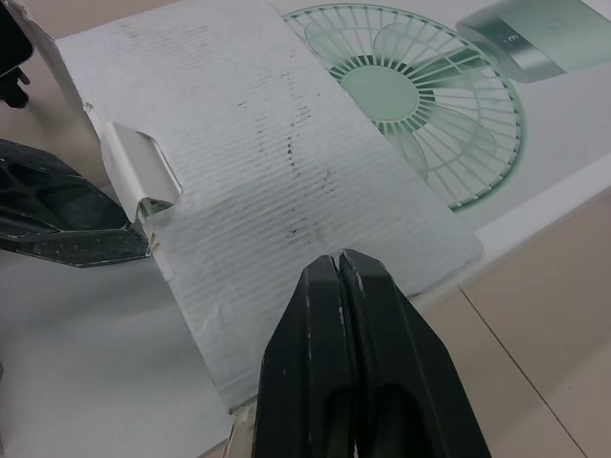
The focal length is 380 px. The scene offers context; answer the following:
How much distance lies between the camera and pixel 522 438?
0.598 ft

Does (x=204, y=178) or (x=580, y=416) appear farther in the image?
(x=580, y=416)

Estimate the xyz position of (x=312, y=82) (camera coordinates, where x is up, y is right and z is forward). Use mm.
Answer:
(54, 3, 141)

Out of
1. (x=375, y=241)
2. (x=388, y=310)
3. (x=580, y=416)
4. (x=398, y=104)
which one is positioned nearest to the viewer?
(x=388, y=310)

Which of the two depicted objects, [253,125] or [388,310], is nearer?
[388,310]

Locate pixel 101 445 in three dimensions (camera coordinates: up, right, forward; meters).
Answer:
(-0.091, -0.086, 0.160)

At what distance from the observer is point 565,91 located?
15.2 centimetres

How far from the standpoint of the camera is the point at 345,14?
166 millimetres

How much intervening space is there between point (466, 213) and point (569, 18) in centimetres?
13.2

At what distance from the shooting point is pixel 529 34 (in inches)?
6.66

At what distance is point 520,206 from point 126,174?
12.1cm

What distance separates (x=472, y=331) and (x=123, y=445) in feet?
0.575

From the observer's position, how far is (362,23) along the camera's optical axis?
16.3 cm

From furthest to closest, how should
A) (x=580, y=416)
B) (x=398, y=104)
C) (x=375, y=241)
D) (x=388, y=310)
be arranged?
(x=580, y=416)
(x=398, y=104)
(x=375, y=241)
(x=388, y=310)

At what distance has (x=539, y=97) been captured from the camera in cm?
14.9

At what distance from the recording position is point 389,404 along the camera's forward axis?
6.0 cm

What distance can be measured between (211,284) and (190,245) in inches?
0.53

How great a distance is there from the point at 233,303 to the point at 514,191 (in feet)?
0.315

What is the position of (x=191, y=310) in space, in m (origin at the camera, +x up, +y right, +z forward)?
(-0.021, -0.029, 0.098)

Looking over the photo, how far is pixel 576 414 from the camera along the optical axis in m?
0.191

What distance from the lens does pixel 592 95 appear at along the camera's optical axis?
15.2cm

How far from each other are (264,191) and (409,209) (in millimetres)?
44

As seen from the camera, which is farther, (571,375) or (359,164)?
(571,375)
